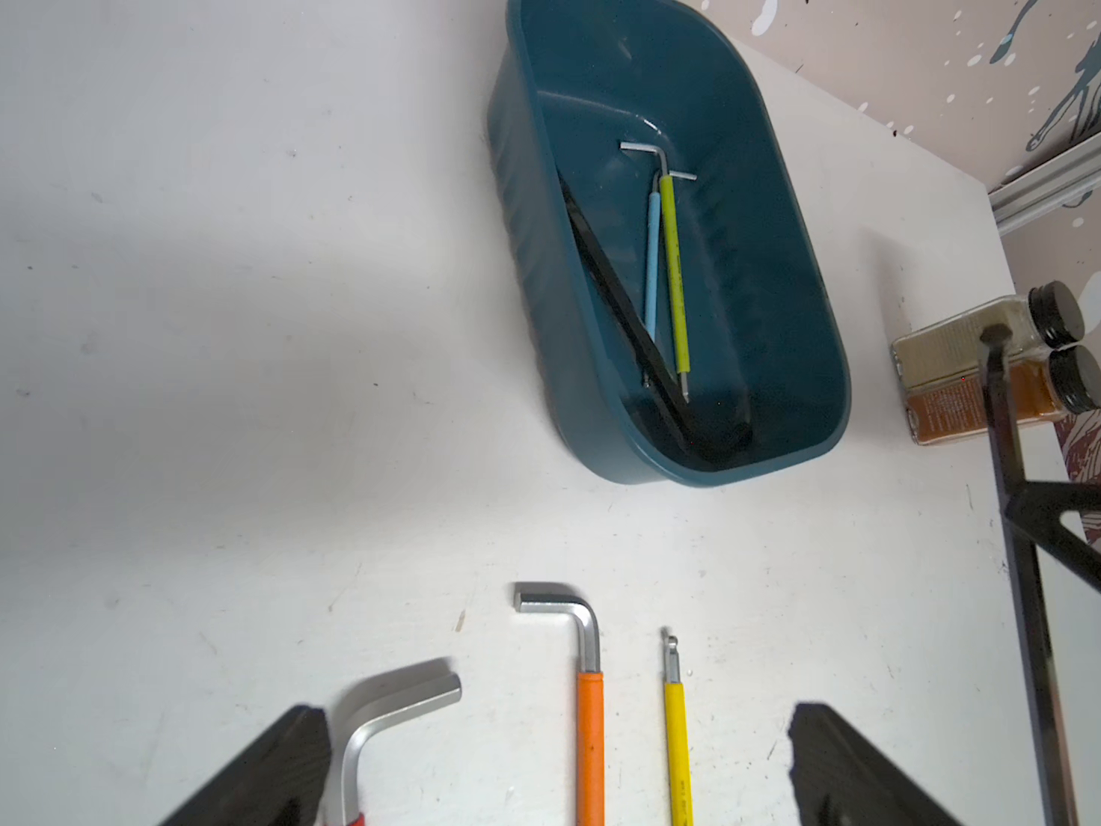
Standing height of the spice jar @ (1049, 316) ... 11cm
